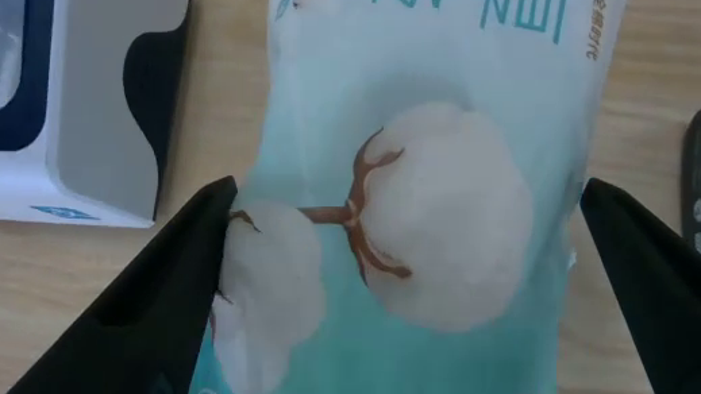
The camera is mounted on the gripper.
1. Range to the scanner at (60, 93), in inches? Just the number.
5.8
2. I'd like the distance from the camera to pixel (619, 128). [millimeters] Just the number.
170
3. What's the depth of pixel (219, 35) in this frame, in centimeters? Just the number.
21.1
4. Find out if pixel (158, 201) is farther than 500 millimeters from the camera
No.
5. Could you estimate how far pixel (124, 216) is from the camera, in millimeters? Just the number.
179
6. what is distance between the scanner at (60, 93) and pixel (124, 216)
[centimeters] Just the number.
5.1
